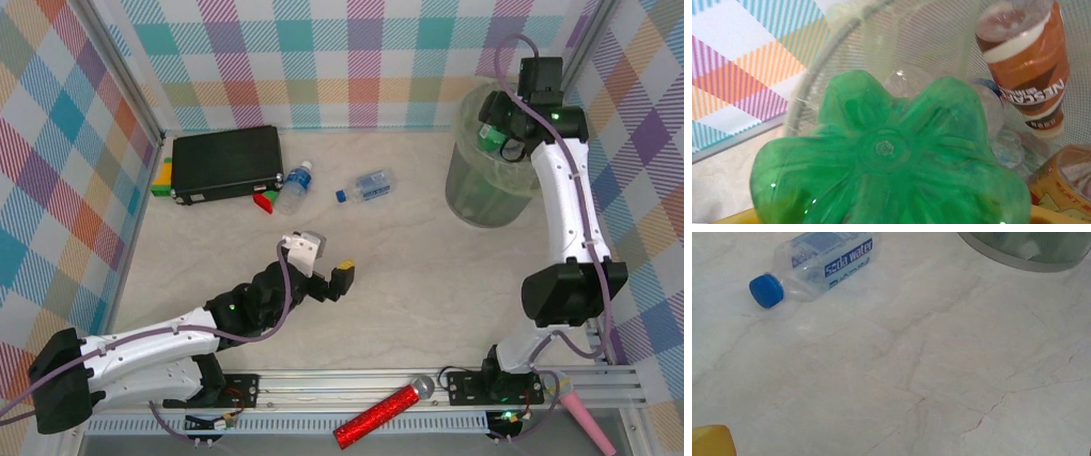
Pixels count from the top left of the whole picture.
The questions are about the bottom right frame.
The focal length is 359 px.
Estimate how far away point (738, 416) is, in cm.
29.2
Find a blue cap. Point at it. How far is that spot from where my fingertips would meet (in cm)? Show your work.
Where the fingertips would meet: at (912, 445), depth ~ 9.3 cm
Blue cap: at (767, 290), depth ~ 34.6 cm
Forward = object depth - fingertip depth = 34.6 - 9.3 = 25.3 cm
Right of the fingertips ~ -13.8 cm
Down from the fingertips ~ -5.4 cm
Straight-line distance = sqrt(forward**2 + right**2 + down**2) = sqrt(25.3**2 + (-13.8)**2 + (-5.4)**2) = 29.3 cm
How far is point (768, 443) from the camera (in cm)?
27.9
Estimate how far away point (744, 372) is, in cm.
32.1
